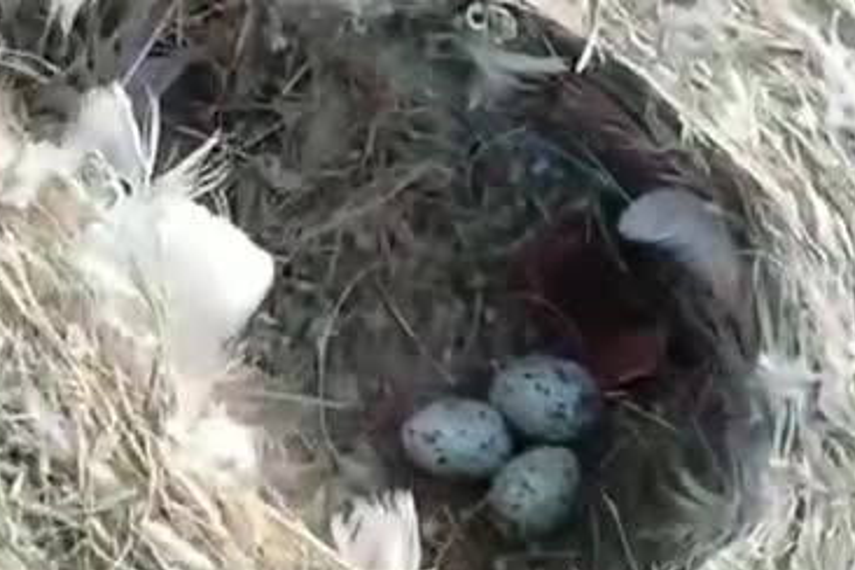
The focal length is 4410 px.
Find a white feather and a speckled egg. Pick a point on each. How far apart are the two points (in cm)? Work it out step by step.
White feather: at (167, 246), depth ≈ 72.9 cm
Speckled egg: at (456, 440), depth ≈ 77.7 cm
Offset in the image plane ≈ 5.9 cm
Depth offset = 77.7 - 72.9 = 4.8 cm
Straight-line distance = √(offset in the image plane² + depth offset²) = √(5.9² + 4.8²) = 7.6 cm
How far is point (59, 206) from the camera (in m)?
0.723
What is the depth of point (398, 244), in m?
0.802
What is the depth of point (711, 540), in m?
0.741
